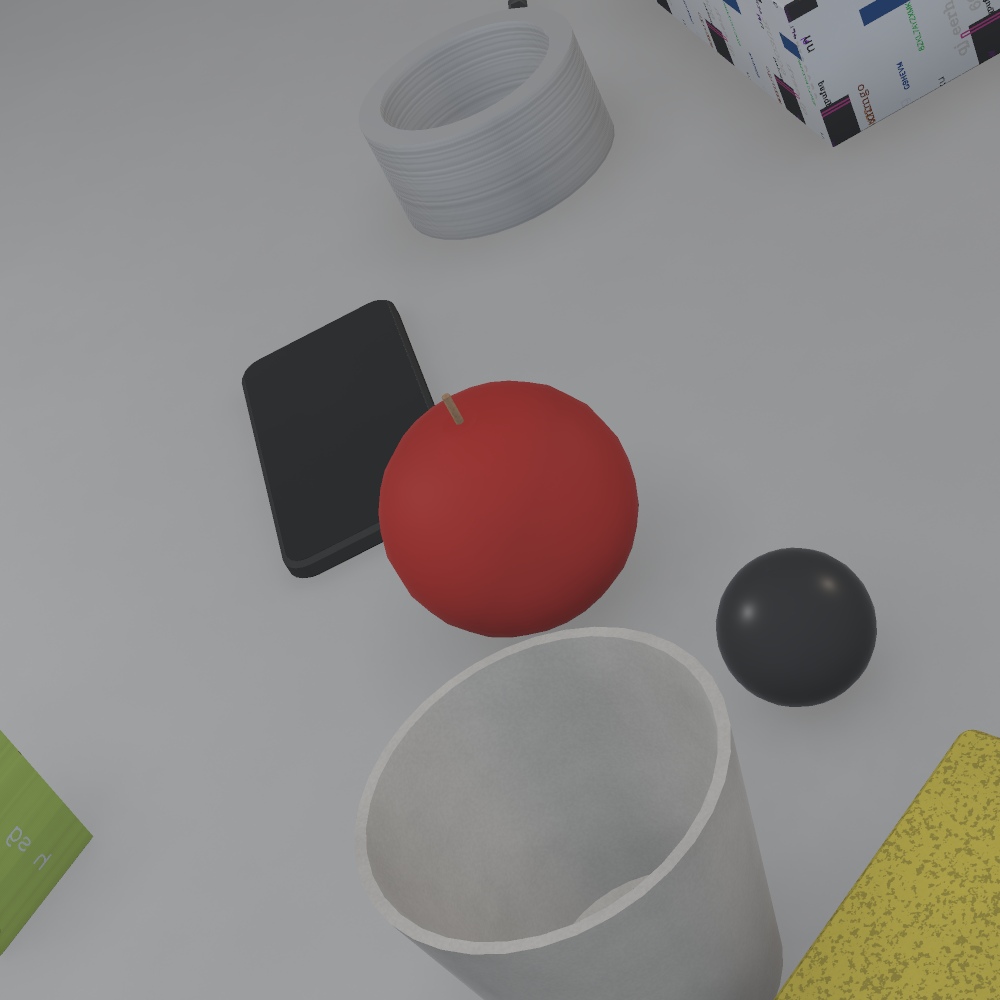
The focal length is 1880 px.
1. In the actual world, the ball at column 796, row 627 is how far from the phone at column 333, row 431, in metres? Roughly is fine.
approx. 0.26 m
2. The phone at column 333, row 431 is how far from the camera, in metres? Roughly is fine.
approx. 0.69 m
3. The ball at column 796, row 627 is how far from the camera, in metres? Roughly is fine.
approx. 0.49 m
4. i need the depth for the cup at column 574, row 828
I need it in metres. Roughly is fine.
approx. 0.48 m
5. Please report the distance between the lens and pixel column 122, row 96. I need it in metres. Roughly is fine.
approx. 1.04 m
